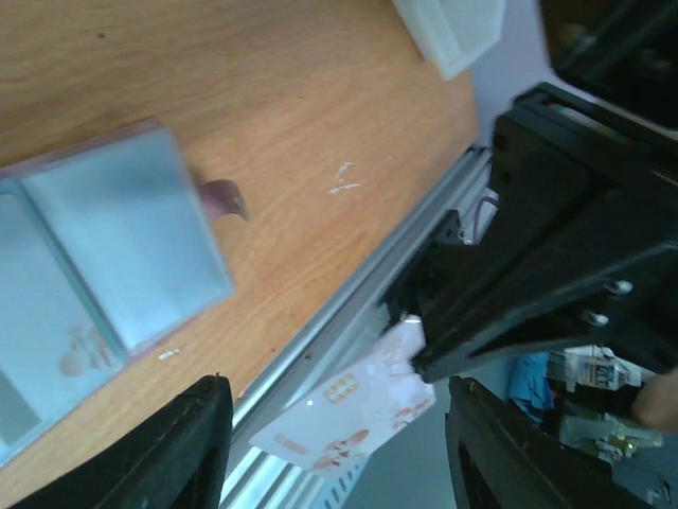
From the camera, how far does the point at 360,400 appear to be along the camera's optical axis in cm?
13.0

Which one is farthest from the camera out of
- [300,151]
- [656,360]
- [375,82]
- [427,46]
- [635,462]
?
[635,462]

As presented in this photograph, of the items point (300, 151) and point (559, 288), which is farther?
point (300, 151)

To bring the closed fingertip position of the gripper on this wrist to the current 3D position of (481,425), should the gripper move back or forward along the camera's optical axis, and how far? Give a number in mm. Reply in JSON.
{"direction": "back", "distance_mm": 19}

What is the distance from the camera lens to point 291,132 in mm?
298

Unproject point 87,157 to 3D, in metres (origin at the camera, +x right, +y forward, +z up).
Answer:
(-0.105, 0.175, 0.040)

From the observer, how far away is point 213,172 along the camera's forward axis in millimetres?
245

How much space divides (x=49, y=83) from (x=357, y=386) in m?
0.178

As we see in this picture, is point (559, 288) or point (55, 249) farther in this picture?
point (55, 249)

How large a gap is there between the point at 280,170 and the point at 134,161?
0.120 m

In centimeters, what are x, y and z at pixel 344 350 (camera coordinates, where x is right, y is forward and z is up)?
(0.8, 36.0, -8.6)

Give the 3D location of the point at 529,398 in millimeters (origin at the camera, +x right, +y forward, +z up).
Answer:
(363, 773, -275)

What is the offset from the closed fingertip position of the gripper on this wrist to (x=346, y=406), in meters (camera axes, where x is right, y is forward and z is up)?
(0.003, 0.034, -0.015)

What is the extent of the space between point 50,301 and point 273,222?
0.145 m

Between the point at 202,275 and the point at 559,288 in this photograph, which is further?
the point at 202,275

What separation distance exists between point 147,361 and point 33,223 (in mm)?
89

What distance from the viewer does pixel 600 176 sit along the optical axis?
122 mm

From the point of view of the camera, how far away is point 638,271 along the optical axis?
0.365 feet

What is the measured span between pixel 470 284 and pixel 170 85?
0.188m

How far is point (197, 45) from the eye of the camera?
9.18 inches

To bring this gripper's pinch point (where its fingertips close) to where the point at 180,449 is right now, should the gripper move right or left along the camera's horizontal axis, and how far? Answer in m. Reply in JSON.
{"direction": "left", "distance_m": 0.028}

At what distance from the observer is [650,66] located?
0.093m

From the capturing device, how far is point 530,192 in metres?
0.128

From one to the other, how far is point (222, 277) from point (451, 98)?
0.441 meters

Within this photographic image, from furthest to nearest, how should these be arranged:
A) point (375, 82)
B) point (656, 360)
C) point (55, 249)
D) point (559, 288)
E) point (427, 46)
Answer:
point (427, 46), point (375, 82), point (55, 249), point (656, 360), point (559, 288)

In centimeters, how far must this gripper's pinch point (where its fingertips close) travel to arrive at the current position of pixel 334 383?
2.5

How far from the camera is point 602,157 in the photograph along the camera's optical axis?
124 mm
